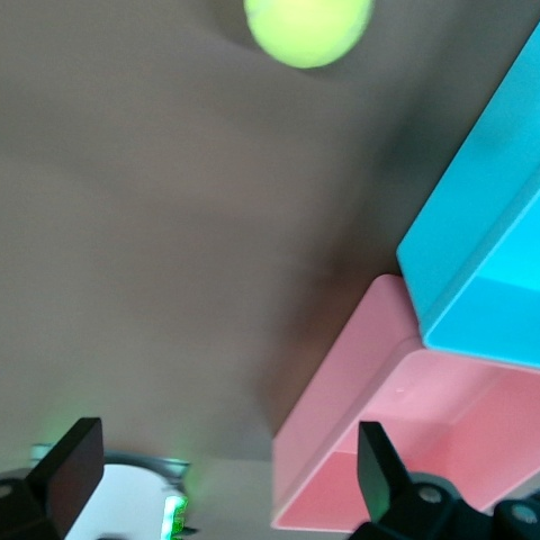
fingertips to the blue bin @ (509,255) along approach axis - 9.4 inches
the tennis ball @ (306,34) lateral side - right
left or right the blue bin @ (509,255) - right
